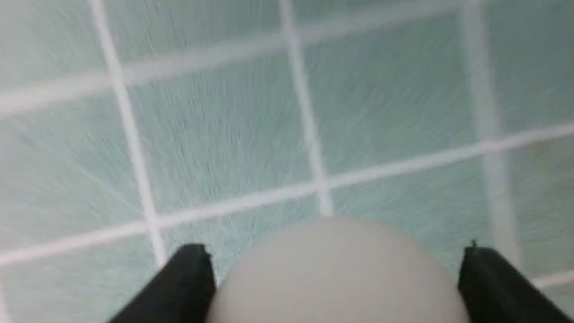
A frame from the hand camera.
the surface at 11,146 distance to camera: 19.8 centimeters
the surface at 481,86 range from camera: 19.0 centimeters
the surface at 205,30 depth from viewpoint: 19.0 centimeters
distance from camera to the surface at 33,280: 20.5 centimeters
